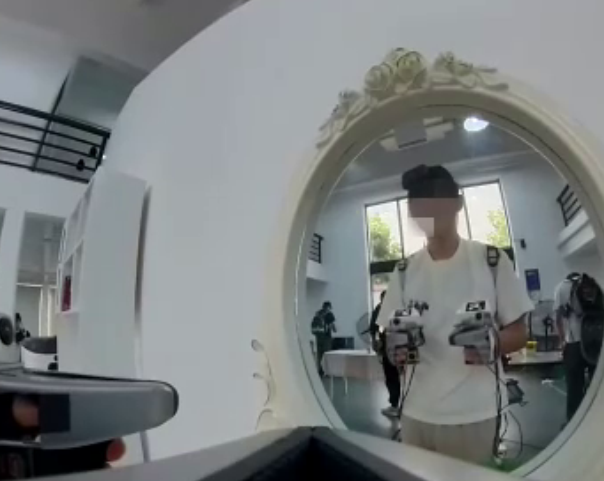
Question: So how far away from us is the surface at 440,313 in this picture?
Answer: 31.7cm

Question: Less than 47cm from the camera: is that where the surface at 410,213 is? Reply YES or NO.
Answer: YES

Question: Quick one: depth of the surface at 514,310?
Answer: 26.5cm

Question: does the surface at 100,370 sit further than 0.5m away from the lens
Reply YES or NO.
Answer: YES

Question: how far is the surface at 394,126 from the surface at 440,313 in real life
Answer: 29.5cm

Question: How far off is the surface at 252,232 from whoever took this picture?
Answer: 55.5cm

